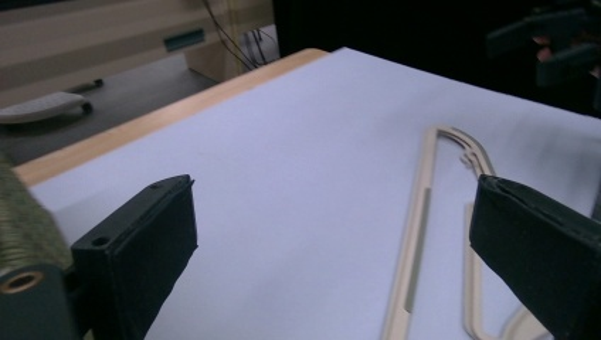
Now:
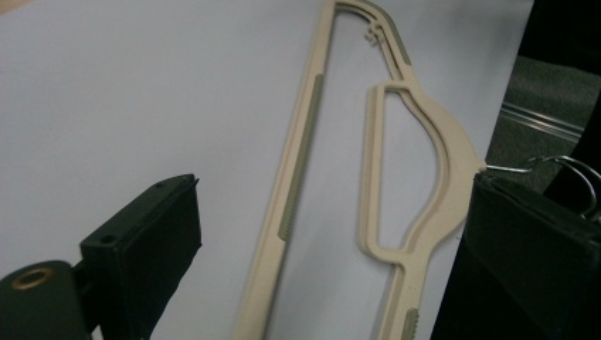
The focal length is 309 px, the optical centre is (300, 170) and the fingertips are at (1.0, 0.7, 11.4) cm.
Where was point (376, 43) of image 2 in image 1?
[470, 166]
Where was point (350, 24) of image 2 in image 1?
[448, 147]
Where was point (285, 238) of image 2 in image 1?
[409, 311]
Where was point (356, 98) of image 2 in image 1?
[456, 210]
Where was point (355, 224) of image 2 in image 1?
[461, 311]
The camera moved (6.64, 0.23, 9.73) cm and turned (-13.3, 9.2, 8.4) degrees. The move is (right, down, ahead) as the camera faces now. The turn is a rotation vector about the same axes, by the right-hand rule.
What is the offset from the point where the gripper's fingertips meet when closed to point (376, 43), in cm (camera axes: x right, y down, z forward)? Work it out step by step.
Match in image 1: (470, 166)
Lens distortion: small
Corrected for the turn = (470, 166) rotated by (13.3, -9.2, -8.4) degrees = (408, 75)
Disparity in x = 408 - 376 = 32 px
Pixels from centre = 408 - 300 = 108 px
Depth = (focal length × move right - pixels from centre × move ahead) / disparity = (309 × 6.64 - 108 × 9.73) / 32 = (2051.76 - 1050.84) / 32 = 1000.92 / 32 = 31.3 cm
Right of the camera = (x - centre x) × depth / focal length = (376 - 300) × 31.3 / 309 = 7.7 cm
Down from the camera = (y - centre y) × depth / focal length = (43 - 170) × 31.3 / 309 = -12.9 cm
Offset = (right, down, depth) - fingertips = (7.7, -12.9, 31.3) - (1.0, 0.7, 11.4) = (6.7, -13.6, 19.9) cm
Between the fingers? no
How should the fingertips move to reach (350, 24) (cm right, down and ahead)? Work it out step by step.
Match in image 1: (448, 147)
Lens distortion: small
Corrected for the turn = (448, 147) rotated by (13.3, -9.2, -8.4) degrees = (387, 58)
Disparity in x = 387 - 350 = 37 px
Pixels from centre = 387 - 300 = 87 px
Depth = (focal length × move right - pixels from centre × move ahead) / disparity = (309 × 6.64 - 87 × 9.73) / 37 = (2051.76 - 846.51) / 37 = 1205.25 / 37 = 32.6 cm
Right of the camera = (x - centre x) × depth / focal length = (350 - 300) × 32.6 / 309 = 5.3 cm
Down from the camera = (y - centre y) × depth / focal length = (24 - 170) × 32.6 / 309 = -15.4 cm
Offset = (right, down, depth) - fingertips = (5.3, -15.4, 32.6) - (1.0, 0.7, 11.4) = (4.3, -16.1, 21.2) cm
Between the fingers? no
